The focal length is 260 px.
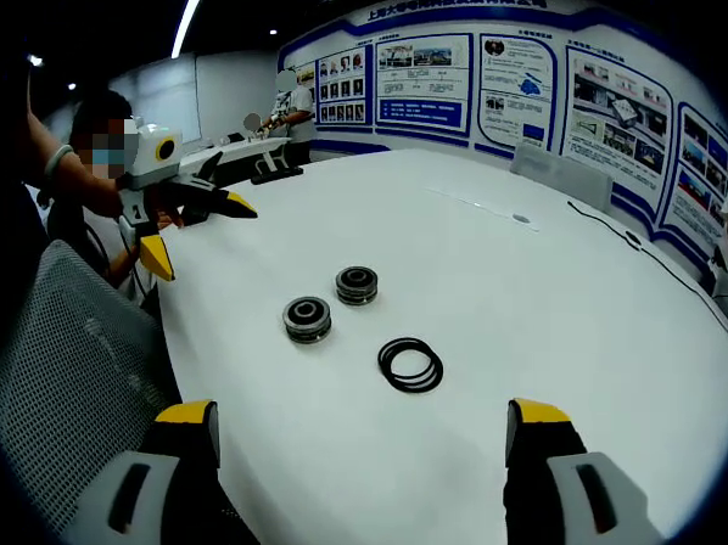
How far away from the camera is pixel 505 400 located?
0.156m

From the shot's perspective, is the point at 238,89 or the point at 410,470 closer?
the point at 410,470

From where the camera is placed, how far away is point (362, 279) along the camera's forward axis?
248 mm

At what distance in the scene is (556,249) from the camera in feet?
1.168

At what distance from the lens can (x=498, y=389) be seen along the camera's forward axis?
16.4 cm

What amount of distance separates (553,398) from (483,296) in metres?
0.134

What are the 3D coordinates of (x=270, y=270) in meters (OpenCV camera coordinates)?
(-0.111, -0.003, 0.294)

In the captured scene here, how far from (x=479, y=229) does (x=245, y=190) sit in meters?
0.554

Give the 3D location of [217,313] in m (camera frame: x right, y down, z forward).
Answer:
(-0.151, 0.040, 0.232)

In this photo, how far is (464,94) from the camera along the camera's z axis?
5.736 feet

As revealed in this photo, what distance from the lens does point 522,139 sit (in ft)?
5.221

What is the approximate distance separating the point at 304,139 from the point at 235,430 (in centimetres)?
251.6

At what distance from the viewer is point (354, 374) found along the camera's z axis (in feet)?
0.600

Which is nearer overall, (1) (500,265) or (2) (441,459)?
(2) (441,459)

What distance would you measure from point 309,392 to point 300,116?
232.8 centimetres

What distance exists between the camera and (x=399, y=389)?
0.557 ft

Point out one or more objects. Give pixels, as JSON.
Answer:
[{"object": "mesh chair", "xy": [66, 383]}]
